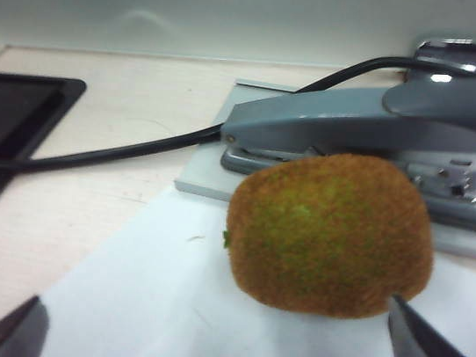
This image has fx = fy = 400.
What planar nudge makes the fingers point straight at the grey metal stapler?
right by 2.9 inches, up by 0.5 inches
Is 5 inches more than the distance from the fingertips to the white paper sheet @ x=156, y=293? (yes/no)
yes
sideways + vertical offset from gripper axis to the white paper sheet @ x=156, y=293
left by 1.2 inches, down by 2.1 inches
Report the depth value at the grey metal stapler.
~5.8 inches
